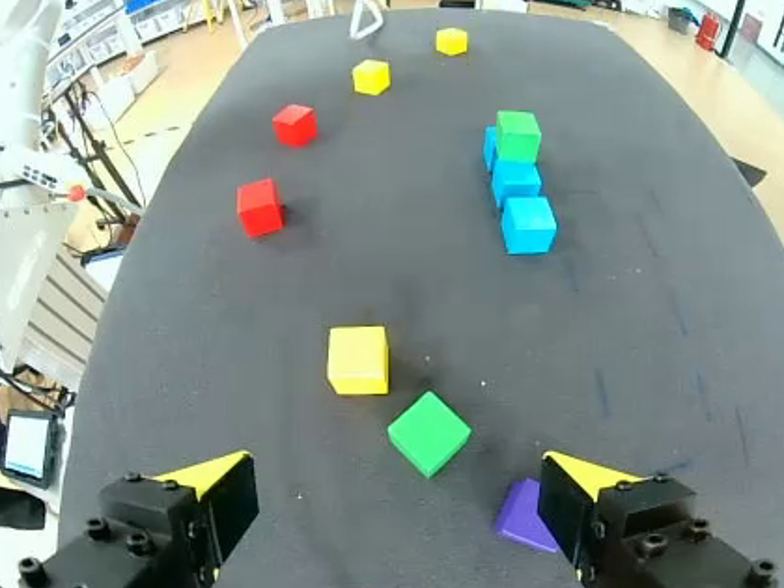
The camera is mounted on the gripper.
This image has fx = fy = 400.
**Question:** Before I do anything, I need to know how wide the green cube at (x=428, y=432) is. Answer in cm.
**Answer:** The true width of the green cube at (x=428, y=432) is 3.3 cm.

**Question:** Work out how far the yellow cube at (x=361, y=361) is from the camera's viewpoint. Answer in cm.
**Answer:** From the lens, the yellow cube at (x=361, y=361) is about 20.7 cm away.

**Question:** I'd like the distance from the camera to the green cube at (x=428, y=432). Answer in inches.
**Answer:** The green cube at (x=428, y=432) is at a depth of 7.4 in.

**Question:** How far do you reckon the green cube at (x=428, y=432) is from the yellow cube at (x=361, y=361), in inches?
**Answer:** The yellow cube at (x=361, y=361) lies at a distance from the green cube at (x=428, y=432) of about 2.0 in.

